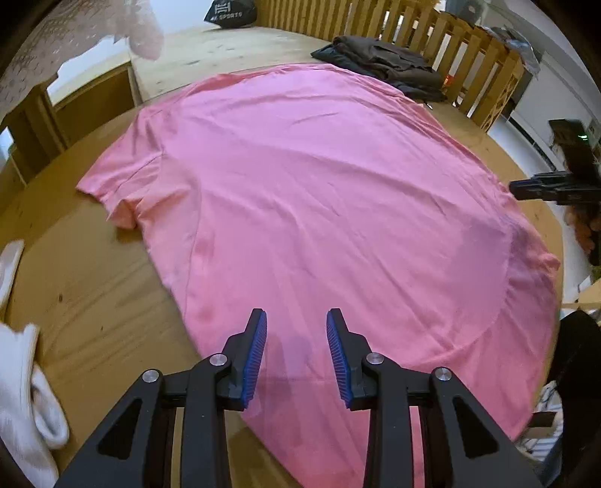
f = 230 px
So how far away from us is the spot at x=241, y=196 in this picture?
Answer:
~16.7 cm.
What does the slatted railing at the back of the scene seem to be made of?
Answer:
It seems to be made of wood.
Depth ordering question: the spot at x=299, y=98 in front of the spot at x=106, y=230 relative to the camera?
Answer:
No.
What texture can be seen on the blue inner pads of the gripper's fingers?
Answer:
The blue pads have a ridged texture.
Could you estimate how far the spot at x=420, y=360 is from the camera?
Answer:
~12.8 cm.
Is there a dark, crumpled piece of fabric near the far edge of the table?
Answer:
Yes, a dark, crumpled piece of fabric lies near the far edge.
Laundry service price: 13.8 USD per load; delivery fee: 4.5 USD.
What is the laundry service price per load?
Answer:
The laundry service price is 13.8 USD per load.
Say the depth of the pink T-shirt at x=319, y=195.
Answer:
~17.9 cm.
